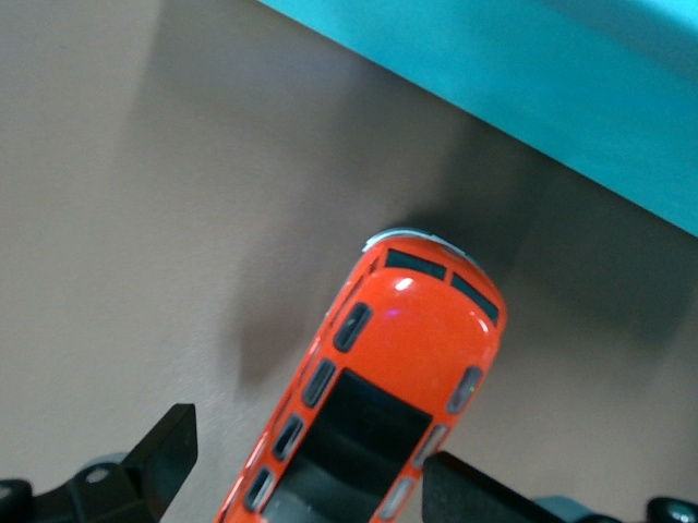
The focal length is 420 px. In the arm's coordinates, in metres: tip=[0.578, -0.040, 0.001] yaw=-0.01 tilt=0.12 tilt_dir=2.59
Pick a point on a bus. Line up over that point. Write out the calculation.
Bus: at (420, 327)
Spot straight below the gripper: (323, 416)
Error right in the picture ≈ 0.035 m
Error up in the picture ≈ 0.044 m
Picture right, in the arm's axes = (cos(yaw), sin(yaw)) = (cos(-0.01), sin(-0.01)) = (1.000, -0.010)
Picture up, in the arm's axes = (-sin(yaw), cos(yaw)) = (0.010, 1.000)
Move = error right × picture right + error up × picture up = 0.035 × (1.000, -0.010) + 0.044 × (0.010, 1.000) = (0.035, 0.044) m
Goal = tip + move = (0.578, -0.040) + (0.035, 0.044) = (0.613, 0.004) m
Length of the move = √(0.035² + 0.044²) = 0.056 m
Lined up already (within 0.02 m)? 0.056 ≥ 0.02, so no
